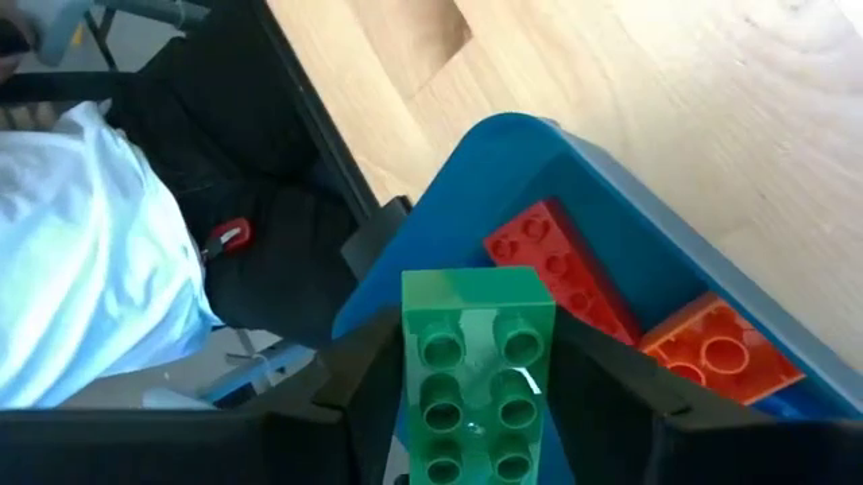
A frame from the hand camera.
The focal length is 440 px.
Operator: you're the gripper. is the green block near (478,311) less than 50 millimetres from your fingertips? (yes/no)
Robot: Yes
